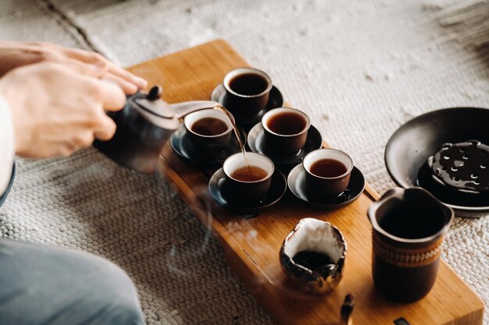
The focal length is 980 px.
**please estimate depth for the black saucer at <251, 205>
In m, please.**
1.082

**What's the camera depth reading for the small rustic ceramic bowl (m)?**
1.016

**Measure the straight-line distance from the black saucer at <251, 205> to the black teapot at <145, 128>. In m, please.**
0.168

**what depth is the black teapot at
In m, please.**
0.981

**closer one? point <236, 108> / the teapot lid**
teapot lid

